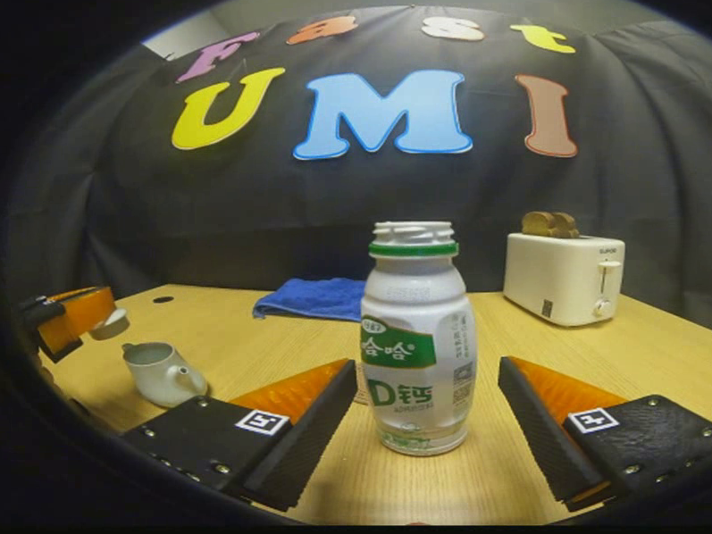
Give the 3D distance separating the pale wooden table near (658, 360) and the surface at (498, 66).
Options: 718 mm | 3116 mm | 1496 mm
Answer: 718 mm
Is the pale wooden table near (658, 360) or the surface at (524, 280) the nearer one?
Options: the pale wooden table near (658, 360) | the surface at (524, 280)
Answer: the pale wooden table near (658, 360)
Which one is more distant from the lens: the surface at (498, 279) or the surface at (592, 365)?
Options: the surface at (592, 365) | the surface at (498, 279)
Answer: the surface at (498, 279)
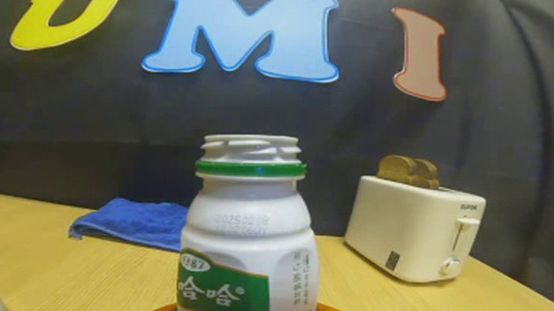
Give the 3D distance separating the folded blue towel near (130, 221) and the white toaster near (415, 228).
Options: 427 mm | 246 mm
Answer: 427 mm
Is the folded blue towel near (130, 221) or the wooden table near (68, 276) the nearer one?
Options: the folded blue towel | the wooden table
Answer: the wooden table
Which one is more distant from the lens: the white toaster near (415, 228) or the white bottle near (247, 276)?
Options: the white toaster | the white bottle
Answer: the white toaster
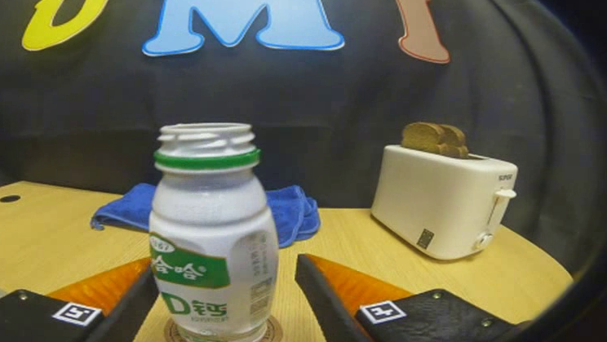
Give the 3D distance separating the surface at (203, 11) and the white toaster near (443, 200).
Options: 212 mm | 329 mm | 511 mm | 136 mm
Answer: 511 mm
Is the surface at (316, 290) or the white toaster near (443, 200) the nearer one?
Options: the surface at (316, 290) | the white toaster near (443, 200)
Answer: the surface at (316, 290)
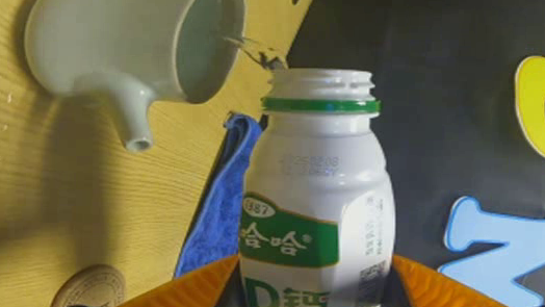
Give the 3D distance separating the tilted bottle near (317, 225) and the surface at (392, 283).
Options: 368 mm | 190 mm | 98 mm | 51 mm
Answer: 51 mm
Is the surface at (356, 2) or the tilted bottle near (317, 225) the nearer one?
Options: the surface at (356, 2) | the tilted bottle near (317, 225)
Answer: the tilted bottle near (317, 225)
